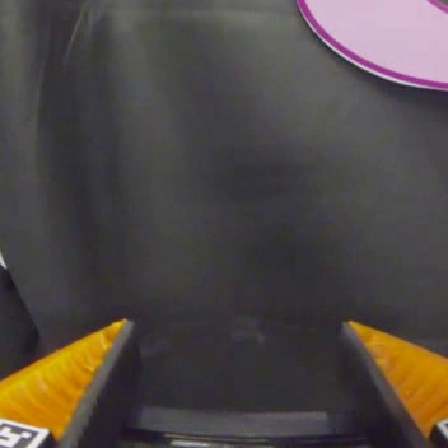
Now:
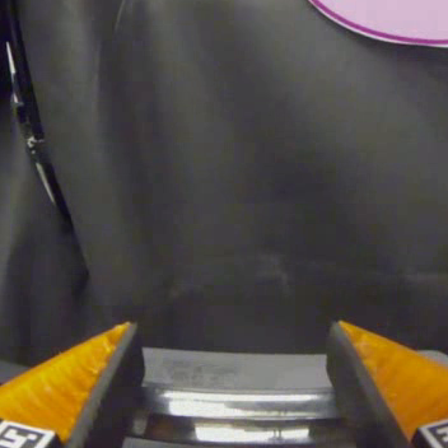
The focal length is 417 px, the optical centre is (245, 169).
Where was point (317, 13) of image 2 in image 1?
[320, 44]
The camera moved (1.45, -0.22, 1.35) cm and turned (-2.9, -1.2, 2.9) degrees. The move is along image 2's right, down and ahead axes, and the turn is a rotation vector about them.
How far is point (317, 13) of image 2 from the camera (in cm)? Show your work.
Match in image 1: (320, 44)
Lens distortion: too large to triangulate
Estimated depth ~ 28.1 cm
